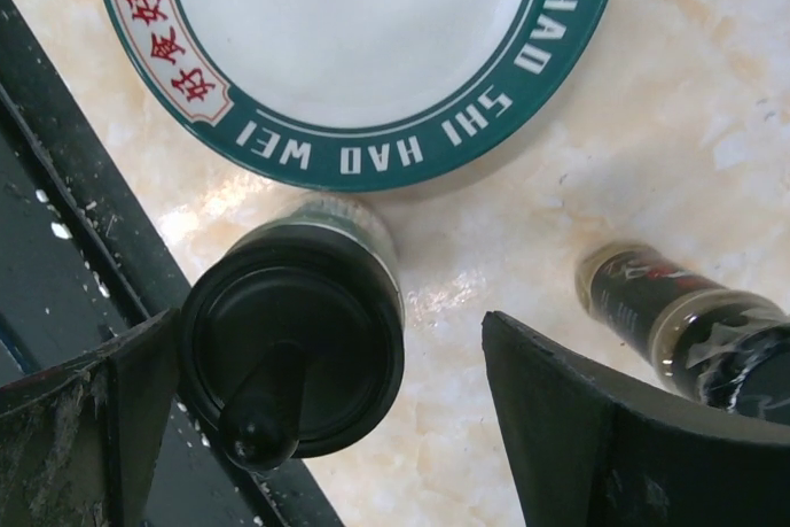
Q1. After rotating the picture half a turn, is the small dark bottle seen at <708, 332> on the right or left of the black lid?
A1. Left

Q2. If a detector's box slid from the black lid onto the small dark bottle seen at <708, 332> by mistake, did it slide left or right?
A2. Right

